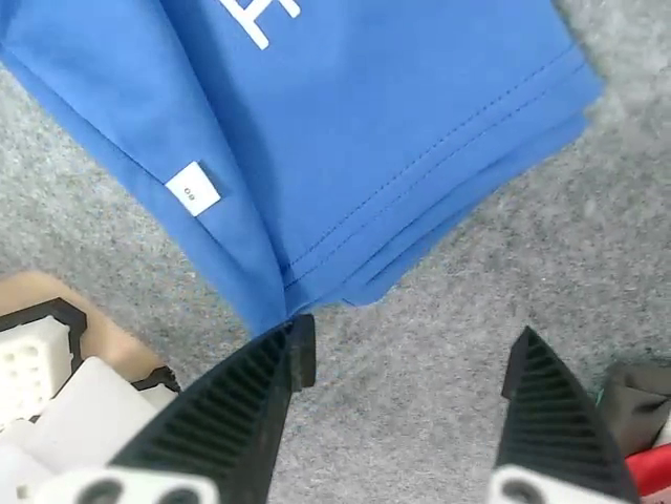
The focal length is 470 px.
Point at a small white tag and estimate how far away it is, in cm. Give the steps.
Pixel: (194, 189)
Edges: (179, 171), (208, 208)
Size in pixels = sqrt((208 - 179)^2 + (208 - 171)^2) = 47 px
Real size ≈ 1.7 cm
Depth = focal length * real size / size in pixels = 470 * 1.7 / 47 = 17.0 cm
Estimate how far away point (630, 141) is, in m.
0.164
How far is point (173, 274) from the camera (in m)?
0.191
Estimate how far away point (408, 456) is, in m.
0.233
